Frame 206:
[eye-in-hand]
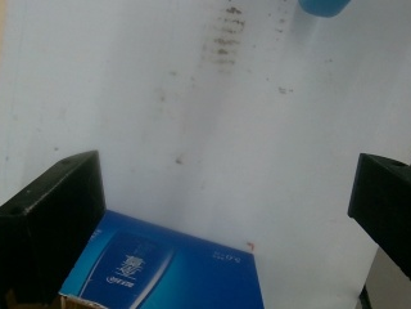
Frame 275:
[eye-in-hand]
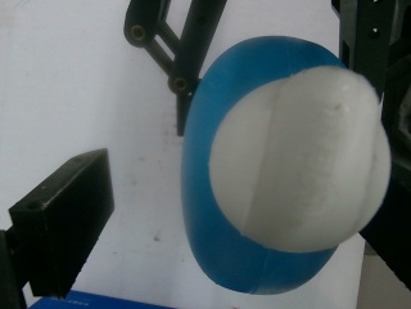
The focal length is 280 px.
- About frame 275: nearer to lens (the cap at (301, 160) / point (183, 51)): The cap at (301, 160)
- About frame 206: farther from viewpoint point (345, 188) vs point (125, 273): Point (345, 188)
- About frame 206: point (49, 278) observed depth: 70 mm
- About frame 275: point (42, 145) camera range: 356 mm
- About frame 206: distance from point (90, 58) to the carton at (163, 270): 251 mm
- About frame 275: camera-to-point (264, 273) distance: 88 mm
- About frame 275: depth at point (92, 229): 87 mm
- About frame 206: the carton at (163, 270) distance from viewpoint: 253 mm
